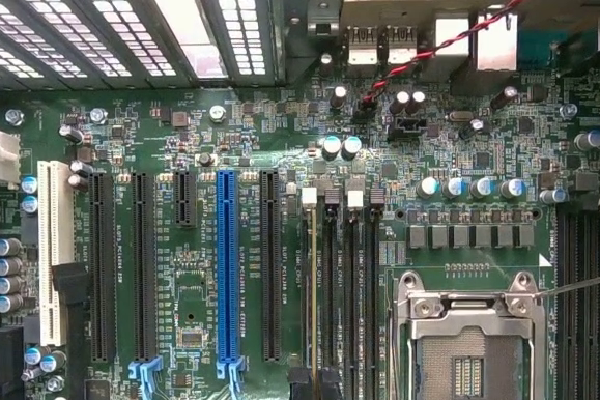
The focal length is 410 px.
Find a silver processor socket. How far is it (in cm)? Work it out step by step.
Position in the image: (468, 358)
Edges: (403, 361), (545, 361)
Size in pixels = 545 - 403 = 142 px
Real size: about 7.0 cm
Distance from the camera = focal length * real size / size in pixels = 410 * 7.0 / 142 = 20.2 cm
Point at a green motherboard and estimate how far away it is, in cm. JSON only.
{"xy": [189, 312], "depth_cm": 20.1}
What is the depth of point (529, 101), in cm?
19.8
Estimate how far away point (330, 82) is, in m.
0.198
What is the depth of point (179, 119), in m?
0.198
